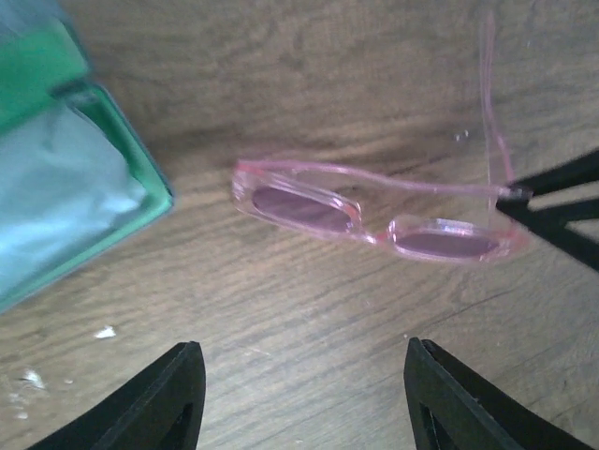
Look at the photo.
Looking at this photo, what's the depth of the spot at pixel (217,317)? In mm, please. 198
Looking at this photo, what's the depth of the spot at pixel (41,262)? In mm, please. 165
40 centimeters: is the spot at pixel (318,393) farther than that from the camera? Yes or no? no
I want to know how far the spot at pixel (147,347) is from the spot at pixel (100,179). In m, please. 0.087
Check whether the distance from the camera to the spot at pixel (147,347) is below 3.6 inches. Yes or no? no
